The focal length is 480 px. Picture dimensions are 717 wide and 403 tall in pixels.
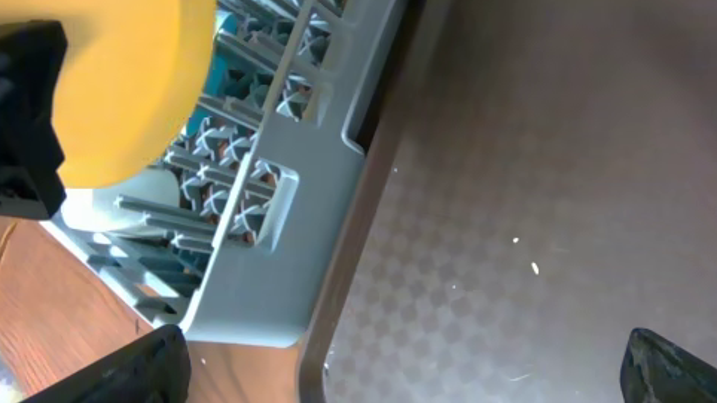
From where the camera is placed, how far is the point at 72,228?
1.517 feet

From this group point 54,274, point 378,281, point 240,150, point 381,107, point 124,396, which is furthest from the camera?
point 54,274

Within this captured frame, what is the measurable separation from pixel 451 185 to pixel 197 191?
0.914 feet

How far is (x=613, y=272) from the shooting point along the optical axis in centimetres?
25.4

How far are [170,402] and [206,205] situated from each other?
1.309 feet

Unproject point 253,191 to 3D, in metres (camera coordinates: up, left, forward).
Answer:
(0.008, 0.073, 0.348)

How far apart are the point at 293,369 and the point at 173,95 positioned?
226 mm

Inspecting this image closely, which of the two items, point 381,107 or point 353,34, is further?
point 381,107

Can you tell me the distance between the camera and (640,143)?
0.852 ft

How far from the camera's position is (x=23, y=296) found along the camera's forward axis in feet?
2.453

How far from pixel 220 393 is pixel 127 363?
0.392 meters

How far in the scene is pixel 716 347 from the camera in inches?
8.58

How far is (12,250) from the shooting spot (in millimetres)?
817

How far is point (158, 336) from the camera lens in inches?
3.51

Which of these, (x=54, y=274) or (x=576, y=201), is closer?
(x=576, y=201)

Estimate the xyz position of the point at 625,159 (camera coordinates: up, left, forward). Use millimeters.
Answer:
(24, -153, 263)

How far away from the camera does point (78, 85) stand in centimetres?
24.6

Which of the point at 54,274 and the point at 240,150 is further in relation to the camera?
the point at 54,274

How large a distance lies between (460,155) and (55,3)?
24.1 cm

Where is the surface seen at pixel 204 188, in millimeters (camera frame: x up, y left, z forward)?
(14, 152, 495)

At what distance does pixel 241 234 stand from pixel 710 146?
28.9 cm

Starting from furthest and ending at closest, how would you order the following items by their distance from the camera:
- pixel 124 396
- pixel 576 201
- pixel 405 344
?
pixel 405 344 → pixel 576 201 → pixel 124 396

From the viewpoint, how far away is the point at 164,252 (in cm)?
48.7
